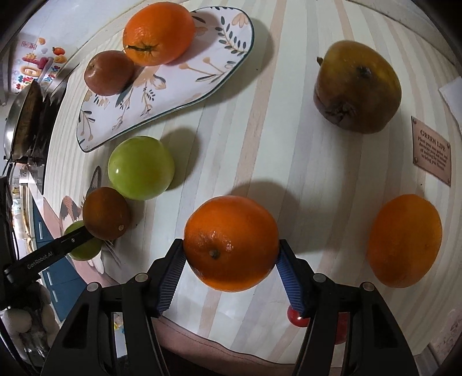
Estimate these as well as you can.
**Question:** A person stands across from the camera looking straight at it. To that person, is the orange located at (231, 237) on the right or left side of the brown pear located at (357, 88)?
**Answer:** Right.

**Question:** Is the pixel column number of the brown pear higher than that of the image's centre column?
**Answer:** Yes.

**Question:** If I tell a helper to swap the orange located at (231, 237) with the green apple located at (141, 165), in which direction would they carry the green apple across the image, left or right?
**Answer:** Right.

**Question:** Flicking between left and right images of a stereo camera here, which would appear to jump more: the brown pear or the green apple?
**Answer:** The brown pear.

